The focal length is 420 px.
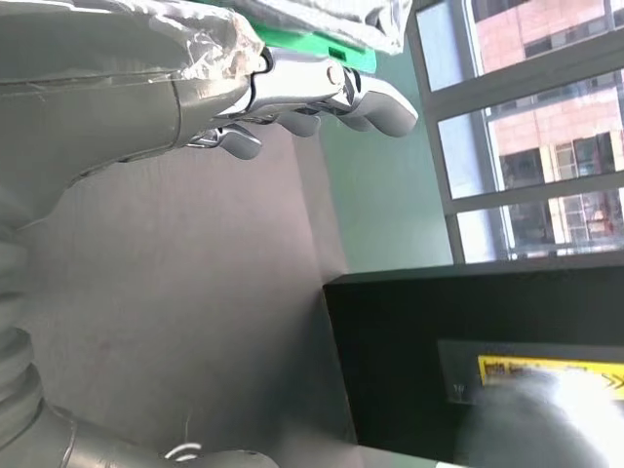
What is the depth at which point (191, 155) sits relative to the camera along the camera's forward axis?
0.25 m

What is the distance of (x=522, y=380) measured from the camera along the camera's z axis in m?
0.27

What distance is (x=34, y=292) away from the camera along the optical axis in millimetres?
174

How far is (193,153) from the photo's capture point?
25.4 cm

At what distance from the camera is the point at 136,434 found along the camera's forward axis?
20.5 centimetres
